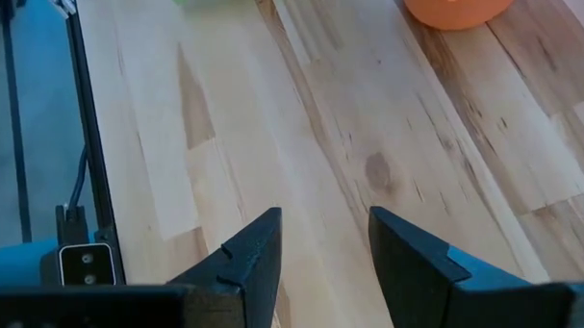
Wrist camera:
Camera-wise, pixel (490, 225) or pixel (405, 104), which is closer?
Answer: pixel (490, 225)
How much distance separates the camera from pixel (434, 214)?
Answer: 20.6 centimeters
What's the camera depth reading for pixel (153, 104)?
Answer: 31.8 centimeters
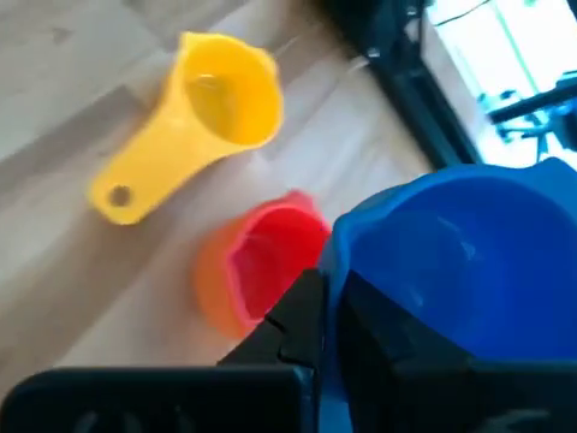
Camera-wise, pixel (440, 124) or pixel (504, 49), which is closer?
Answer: pixel (440, 124)
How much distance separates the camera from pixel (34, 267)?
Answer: 19.0 centimeters
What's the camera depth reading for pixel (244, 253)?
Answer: 25.8 centimeters
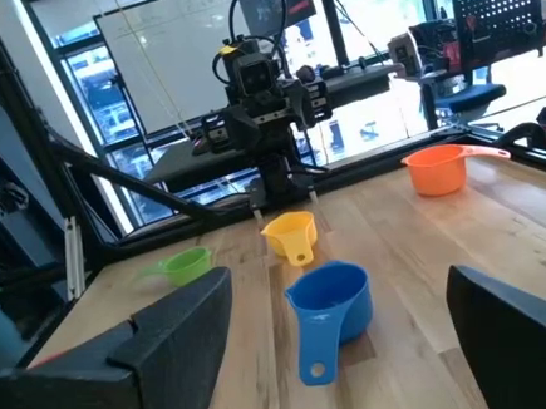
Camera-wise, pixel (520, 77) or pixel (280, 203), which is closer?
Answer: pixel (280, 203)
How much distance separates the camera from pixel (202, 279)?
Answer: 9.8 centimeters
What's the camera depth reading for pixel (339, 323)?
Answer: 32.1 centimeters
